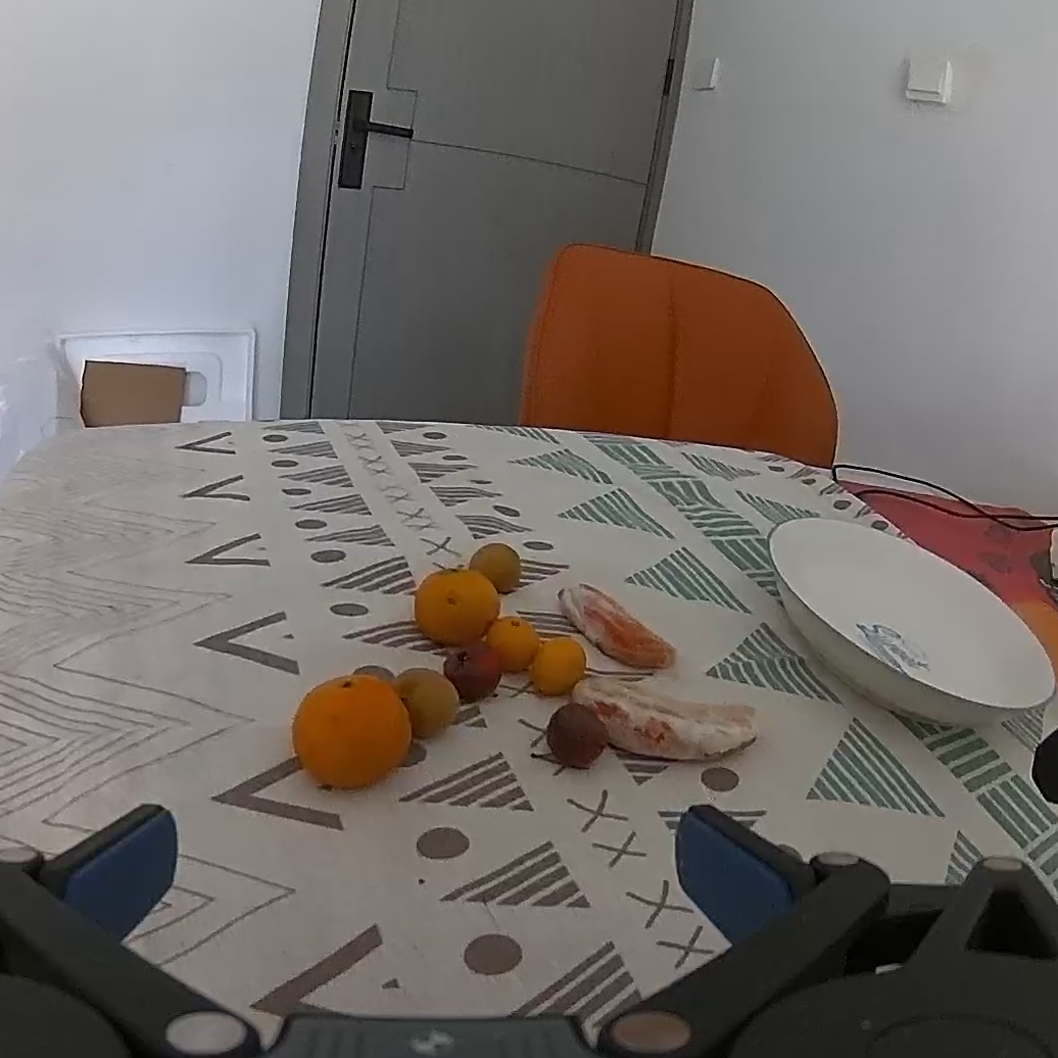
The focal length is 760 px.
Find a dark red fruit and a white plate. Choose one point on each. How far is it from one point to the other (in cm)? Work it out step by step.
Dark red fruit: pixel (577, 739), depth ≈ 29.2 cm
White plate: pixel (923, 637), depth ≈ 41.9 cm
Offset across the image ≈ 26.5 cm
Depth offset = 41.9 − 29.2 = 12.7 cm
Straight-line distance = √(offset across the image² + depth offset²) = √(26.5² + 12.7²) = 29.4 cm
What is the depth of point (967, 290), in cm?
86.5
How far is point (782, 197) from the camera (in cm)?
123.1
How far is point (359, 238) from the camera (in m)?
1.562
